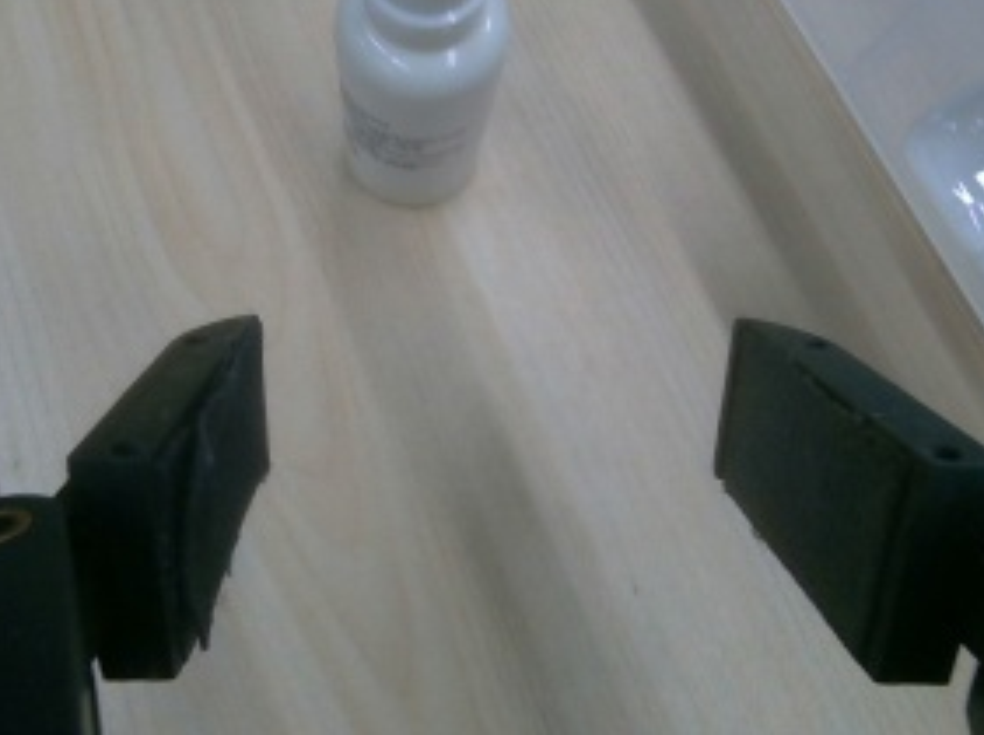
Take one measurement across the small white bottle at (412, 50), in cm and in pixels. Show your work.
Real size: about 2.9 cm
Edge pixels: (337, 50), (506, 50)
Apparent size = 506 - 337 = 169 px
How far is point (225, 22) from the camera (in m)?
0.184
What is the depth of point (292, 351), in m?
0.165
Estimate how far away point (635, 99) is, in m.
0.185
